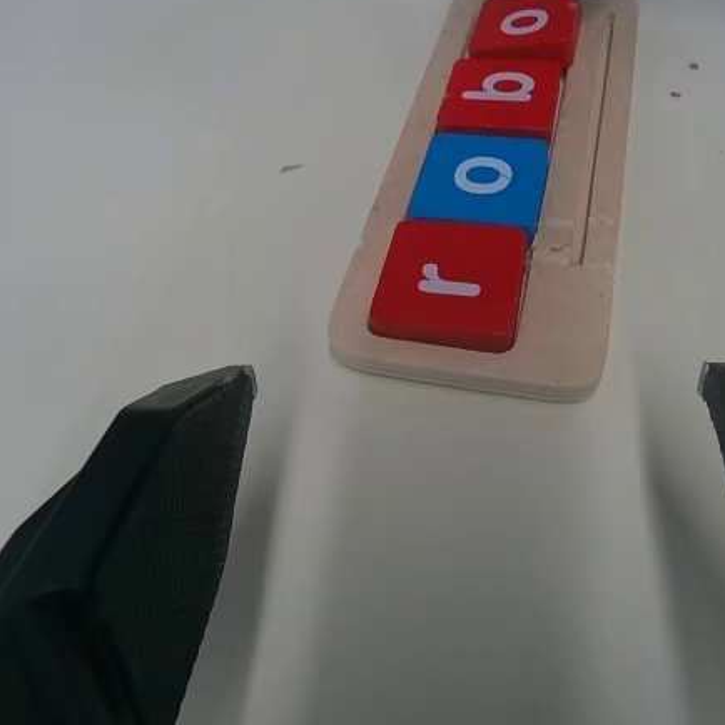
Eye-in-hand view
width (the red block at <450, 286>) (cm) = 3.0
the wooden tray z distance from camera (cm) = 13.3
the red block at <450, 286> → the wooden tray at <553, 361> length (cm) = 2.7
